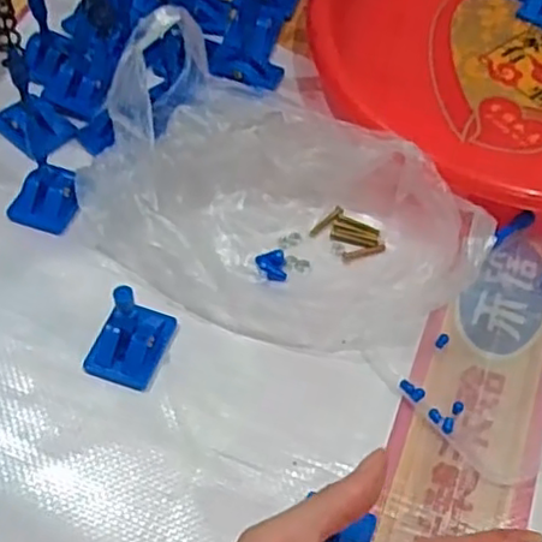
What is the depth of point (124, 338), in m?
0.362
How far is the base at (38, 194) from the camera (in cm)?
42.6
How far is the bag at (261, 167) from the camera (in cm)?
40.0
